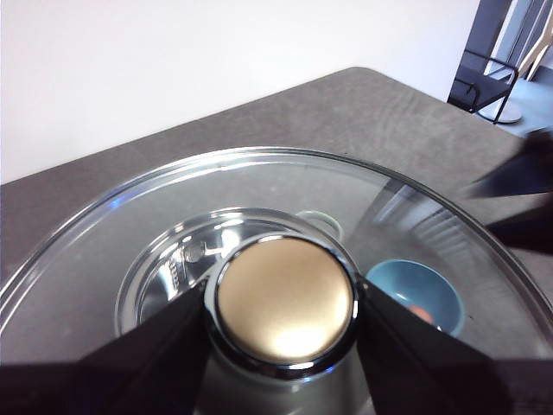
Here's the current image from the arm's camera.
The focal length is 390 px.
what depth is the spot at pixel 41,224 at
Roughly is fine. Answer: The camera is 0.63 metres from the spot at pixel 41,224.
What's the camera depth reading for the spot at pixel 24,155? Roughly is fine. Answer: Around 0.69 metres.
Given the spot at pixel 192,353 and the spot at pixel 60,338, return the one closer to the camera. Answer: Should be the spot at pixel 192,353.
